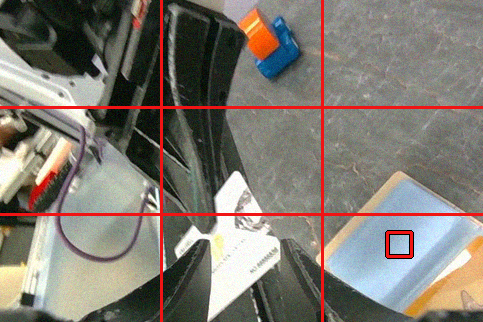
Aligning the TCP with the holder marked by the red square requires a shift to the right.
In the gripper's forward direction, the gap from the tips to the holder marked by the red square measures 6.7 cm.
